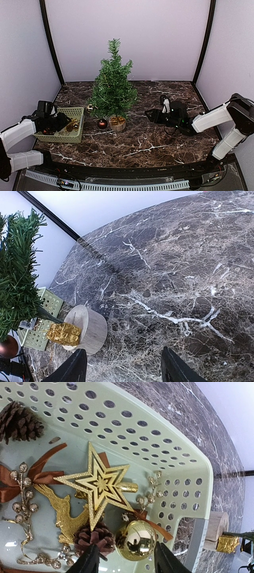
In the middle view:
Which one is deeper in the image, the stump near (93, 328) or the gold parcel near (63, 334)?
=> I'd go with the stump.
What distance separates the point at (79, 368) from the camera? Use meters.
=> Maybe 0.078 meters.
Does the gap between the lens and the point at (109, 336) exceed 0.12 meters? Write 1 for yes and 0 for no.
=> 1
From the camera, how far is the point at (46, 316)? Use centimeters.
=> I'd estimate 19.6 centimeters.
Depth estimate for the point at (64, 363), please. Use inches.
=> The point at (64, 363) sits about 2.7 inches away.
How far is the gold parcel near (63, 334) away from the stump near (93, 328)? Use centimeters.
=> approx 5.4 centimeters
